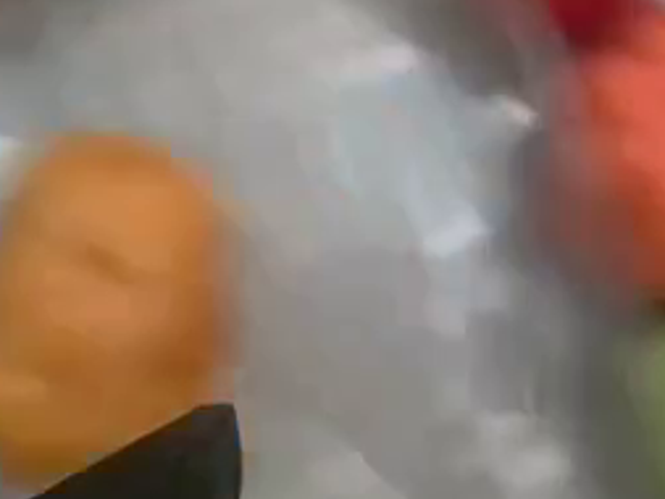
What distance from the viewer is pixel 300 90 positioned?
26.5 centimetres

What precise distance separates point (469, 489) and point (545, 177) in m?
0.099

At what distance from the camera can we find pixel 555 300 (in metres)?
0.257

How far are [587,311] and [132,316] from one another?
5.27 inches

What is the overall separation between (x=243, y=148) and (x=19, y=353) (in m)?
0.094

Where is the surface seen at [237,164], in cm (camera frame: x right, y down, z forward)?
(-2.8, -2.5, 26.5)

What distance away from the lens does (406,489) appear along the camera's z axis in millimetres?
257

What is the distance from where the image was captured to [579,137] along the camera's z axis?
198mm

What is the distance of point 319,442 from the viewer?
0.852 feet

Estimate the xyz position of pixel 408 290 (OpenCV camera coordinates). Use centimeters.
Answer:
(2.4, 1.3, 26.0)

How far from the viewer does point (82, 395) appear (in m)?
0.206

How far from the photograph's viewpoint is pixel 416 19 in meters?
0.264

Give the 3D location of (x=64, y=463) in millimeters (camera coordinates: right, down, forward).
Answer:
(-64, 52, 212)

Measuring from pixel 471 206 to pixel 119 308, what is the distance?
11.0 centimetres

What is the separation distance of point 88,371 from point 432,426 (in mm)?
105

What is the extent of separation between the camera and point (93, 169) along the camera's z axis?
0.727 feet

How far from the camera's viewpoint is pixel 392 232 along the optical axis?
0.262 metres

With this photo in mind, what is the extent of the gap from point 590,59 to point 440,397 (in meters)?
0.110
